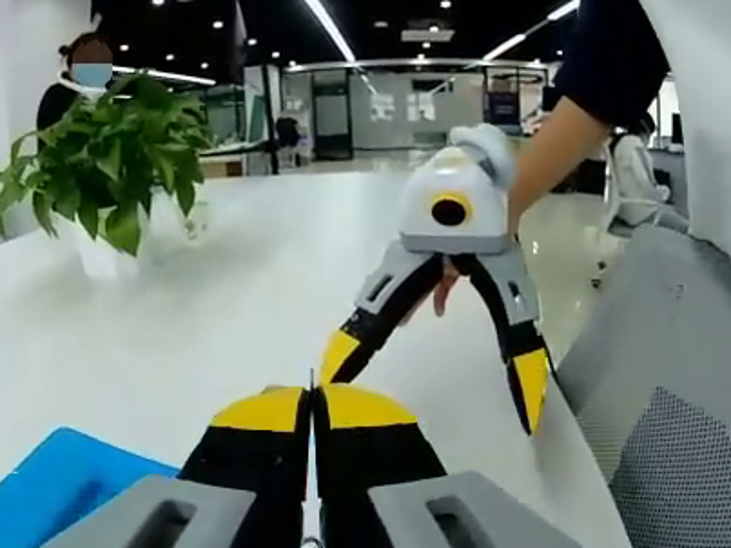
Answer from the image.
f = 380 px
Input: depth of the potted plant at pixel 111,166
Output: 15.5 in
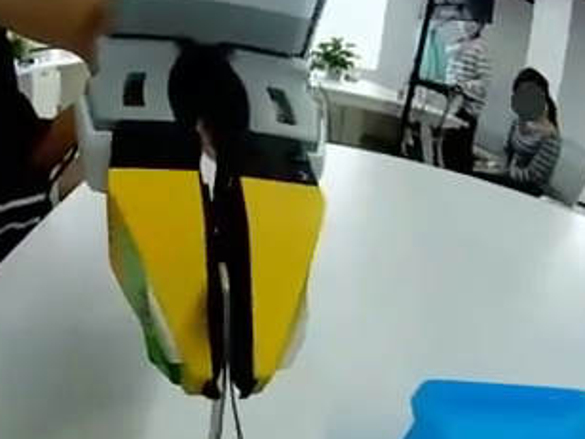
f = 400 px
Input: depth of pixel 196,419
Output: 6.5 in
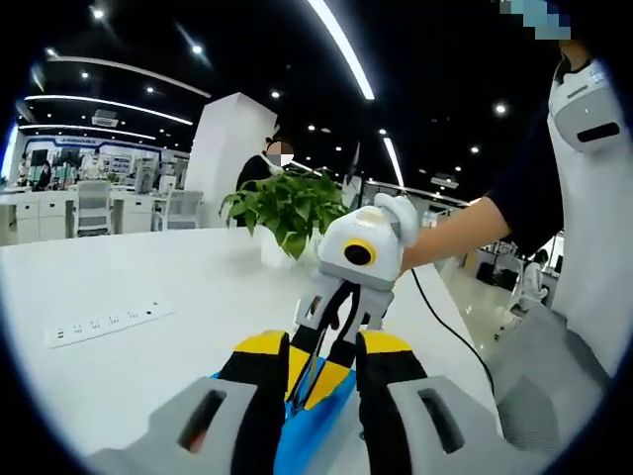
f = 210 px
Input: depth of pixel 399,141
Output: 159.7 in
